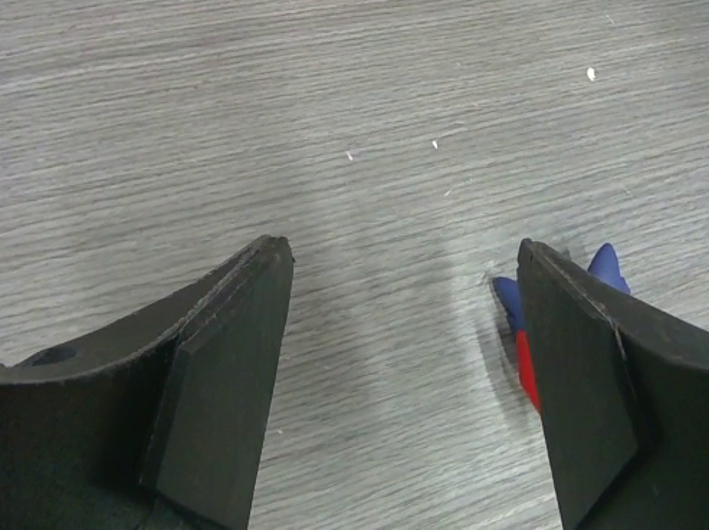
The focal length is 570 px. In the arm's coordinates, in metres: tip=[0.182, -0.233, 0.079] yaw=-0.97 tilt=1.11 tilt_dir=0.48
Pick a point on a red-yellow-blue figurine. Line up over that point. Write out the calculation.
Red-yellow-blue figurine: at (607, 265)
Going straight down, the gripper lands at: (362, 274)
Offset right in the image ≈ 0.087 m
Offset up in the image ≈ 0.002 m
Image right, in the arm's axes = (cos(yaw), sin(yaw)) = (cos(-0.97), sin(-0.97)) = (0.565, -0.825)
Image up, in the arm's axes = (-sin(yaw), cos(yaw)) = (0.825, 0.565)
Move = offset right · image right + offset up · image up = 0.087 · (0.565, -0.825) + 0.002 · (0.825, 0.565) = (0.051, -0.071) m
Target = tip + move = (0.182, -0.233) + (0.051, -0.071) = (0.233, -0.304) m
Length of the move = √(0.051² + (-0.071)²) = 0.087 m
Lined up to begin with (within 0.02 m)? 0.087 ≥ 0.02, so no
